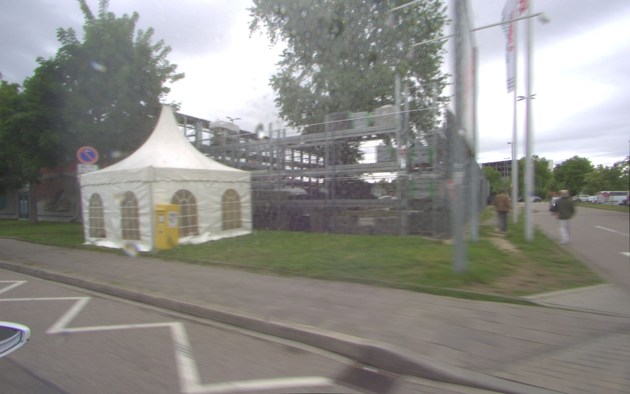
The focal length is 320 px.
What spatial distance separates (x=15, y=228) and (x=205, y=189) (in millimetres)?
14411

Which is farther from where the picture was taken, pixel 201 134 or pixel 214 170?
pixel 201 134

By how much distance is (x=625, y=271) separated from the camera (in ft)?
22.4

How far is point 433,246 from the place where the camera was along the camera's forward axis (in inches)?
357

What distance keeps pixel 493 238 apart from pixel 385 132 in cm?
506

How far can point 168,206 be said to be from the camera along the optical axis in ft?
29.1

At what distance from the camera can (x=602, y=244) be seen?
1102 centimetres

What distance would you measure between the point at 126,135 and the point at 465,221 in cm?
1488

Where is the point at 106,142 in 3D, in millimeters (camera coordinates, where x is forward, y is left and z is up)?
(13728, 8887, 2470)

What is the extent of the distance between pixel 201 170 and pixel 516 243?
10.0m

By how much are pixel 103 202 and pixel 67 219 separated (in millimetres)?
14087

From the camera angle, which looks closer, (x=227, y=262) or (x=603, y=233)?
(x=227, y=262)

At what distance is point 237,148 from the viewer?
14.8 meters

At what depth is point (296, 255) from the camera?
7.76 m

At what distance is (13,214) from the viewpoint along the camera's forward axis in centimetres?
2684

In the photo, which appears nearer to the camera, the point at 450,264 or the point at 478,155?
the point at 450,264

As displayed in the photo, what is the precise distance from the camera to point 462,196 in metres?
5.56

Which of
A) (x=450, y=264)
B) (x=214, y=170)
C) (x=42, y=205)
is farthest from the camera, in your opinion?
(x=42, y=205)

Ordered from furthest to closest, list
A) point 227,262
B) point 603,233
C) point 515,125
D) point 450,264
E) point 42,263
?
point 515,125
point 603,233
point 42,263
point 227,262
point 450,264

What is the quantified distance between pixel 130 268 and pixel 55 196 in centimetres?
2127

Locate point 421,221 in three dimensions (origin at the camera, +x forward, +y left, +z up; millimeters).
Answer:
(12494, -4130, -702)

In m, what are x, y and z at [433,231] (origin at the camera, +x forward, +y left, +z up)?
(12.30, -4.50, -1.06)

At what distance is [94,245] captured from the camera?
34.4 ft
